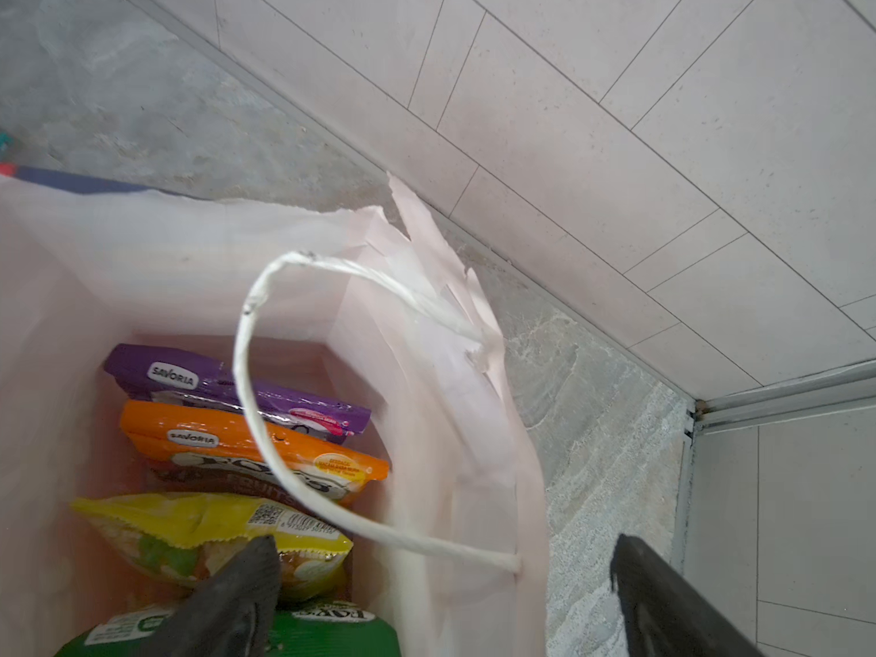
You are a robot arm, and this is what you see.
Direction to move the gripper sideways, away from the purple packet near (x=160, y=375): right.
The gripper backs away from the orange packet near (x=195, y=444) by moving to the right.
